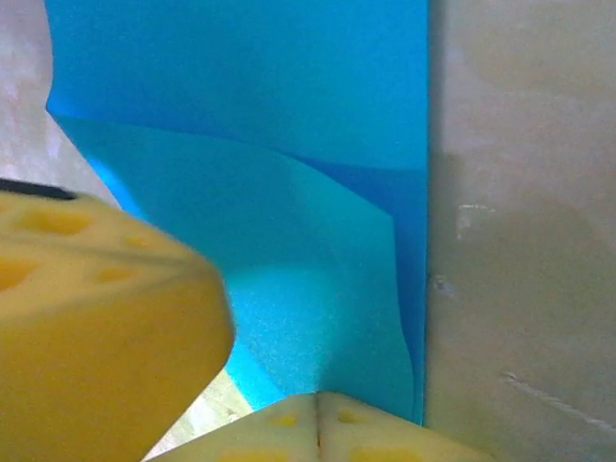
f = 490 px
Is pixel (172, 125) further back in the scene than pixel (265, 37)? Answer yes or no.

Yes.

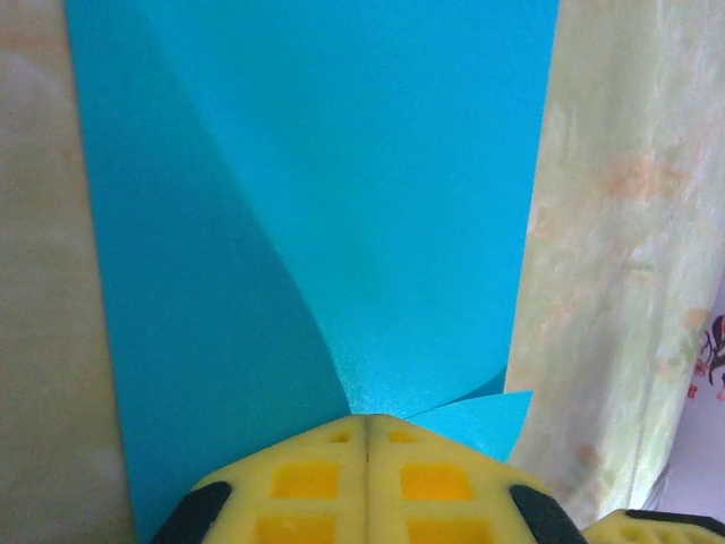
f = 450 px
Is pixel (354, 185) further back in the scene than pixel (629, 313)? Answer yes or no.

No.

